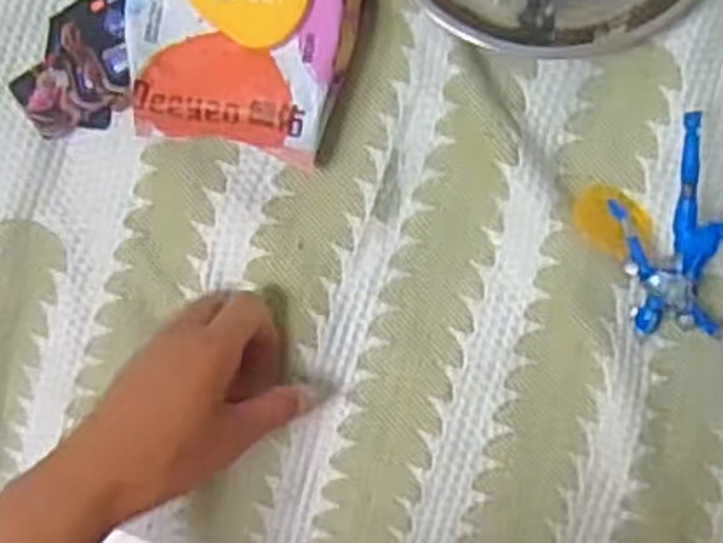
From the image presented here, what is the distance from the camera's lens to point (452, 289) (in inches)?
20.38

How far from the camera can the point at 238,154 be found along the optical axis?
536mm

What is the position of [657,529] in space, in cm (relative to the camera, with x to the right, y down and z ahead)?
(15.0, 13.1, 50.1)

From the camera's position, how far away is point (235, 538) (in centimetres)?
53.9

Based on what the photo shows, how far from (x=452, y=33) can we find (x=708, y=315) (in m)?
0.192

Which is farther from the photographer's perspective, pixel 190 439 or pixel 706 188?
pixel 706 188

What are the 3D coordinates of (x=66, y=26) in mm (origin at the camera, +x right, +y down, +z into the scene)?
(-166, -137, 555)

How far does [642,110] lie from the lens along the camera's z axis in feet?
1.704

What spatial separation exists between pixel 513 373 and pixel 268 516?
0.506 feet

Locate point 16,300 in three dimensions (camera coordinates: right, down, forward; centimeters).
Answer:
(-19.1, 1.6, 53.9)

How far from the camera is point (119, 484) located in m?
0.413

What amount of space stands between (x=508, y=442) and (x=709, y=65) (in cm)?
22.0

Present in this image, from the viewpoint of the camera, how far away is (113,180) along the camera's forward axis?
540 millimetres

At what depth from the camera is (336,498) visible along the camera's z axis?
0.522 metres

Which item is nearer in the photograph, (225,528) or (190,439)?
(190,439)

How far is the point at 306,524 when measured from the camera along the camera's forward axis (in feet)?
1.732

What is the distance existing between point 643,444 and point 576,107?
0.179 metres

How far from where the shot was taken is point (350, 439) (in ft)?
1.701

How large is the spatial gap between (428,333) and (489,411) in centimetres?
5.1

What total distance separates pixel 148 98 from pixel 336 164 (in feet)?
0.341

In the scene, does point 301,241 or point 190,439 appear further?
point 301,241
